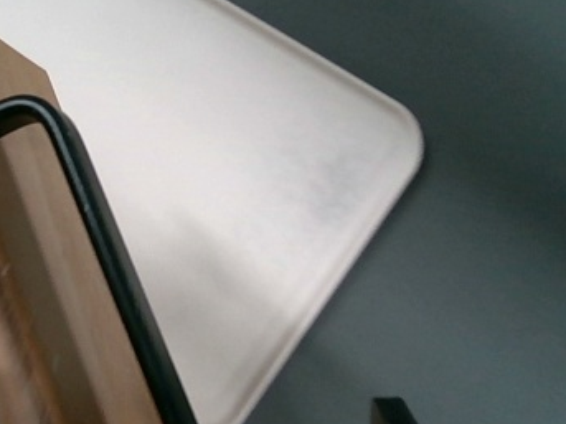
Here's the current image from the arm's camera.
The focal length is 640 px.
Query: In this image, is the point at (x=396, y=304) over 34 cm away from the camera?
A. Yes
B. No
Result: A.
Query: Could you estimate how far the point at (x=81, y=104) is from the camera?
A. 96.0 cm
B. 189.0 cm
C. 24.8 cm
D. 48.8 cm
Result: D.
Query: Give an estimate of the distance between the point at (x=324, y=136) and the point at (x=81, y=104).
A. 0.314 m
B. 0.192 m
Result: B.
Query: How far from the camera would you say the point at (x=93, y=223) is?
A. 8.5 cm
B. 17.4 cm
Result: B.
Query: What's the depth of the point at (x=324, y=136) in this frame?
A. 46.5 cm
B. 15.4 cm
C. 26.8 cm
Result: A.
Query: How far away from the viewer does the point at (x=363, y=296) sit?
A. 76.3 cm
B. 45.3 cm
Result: B.
